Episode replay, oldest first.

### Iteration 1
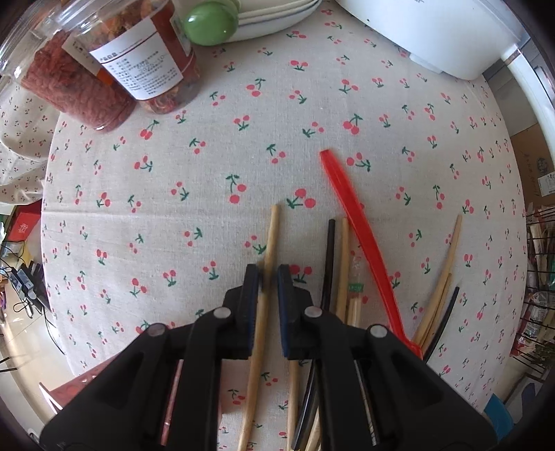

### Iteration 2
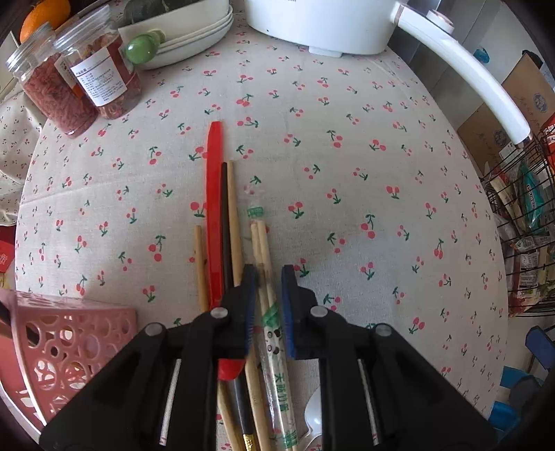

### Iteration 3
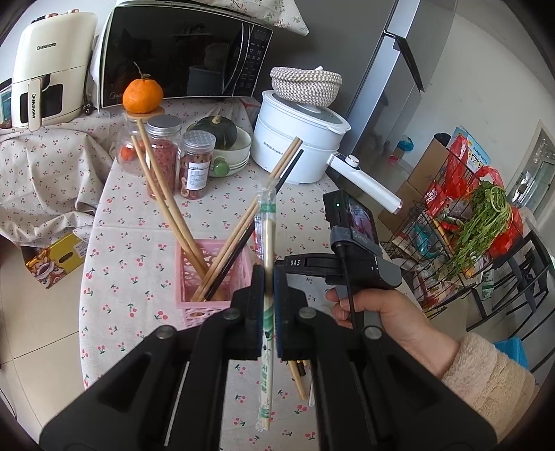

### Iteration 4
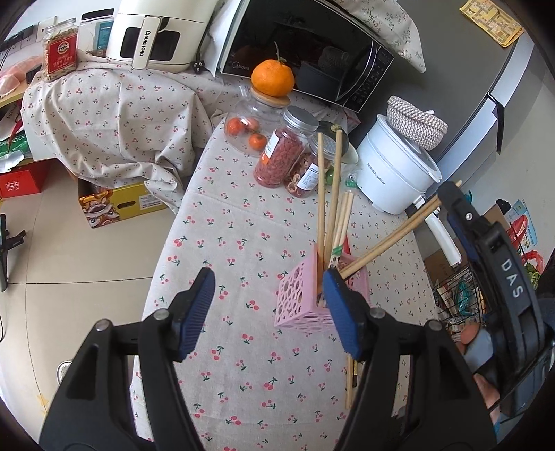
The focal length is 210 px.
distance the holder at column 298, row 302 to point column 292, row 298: 19 millimetres.
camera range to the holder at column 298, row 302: 209 millimetres.
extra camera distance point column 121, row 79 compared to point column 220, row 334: 81 millimetres.
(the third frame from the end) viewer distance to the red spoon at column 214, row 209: 137 millimetres.
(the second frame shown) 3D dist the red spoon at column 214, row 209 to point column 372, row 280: 117 millimetres.
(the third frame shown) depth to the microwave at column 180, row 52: 355 millimetres.
